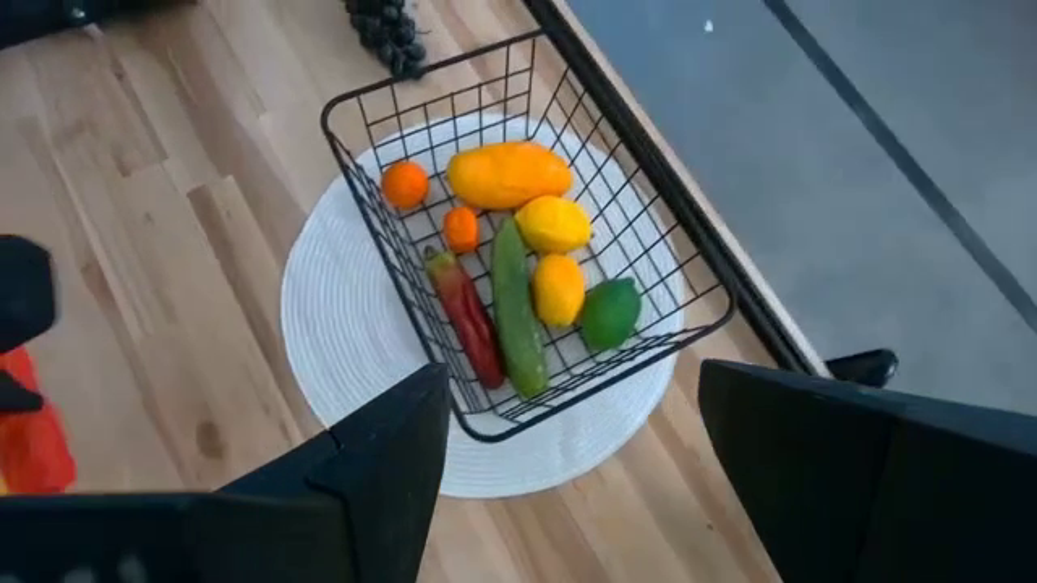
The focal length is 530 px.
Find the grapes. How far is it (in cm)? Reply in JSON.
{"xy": [384, 26], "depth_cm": 55.2}
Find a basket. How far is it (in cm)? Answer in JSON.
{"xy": [535, 243], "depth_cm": 48.8}
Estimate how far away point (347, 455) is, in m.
0.066
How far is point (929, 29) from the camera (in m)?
1.945
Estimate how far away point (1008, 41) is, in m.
1.971
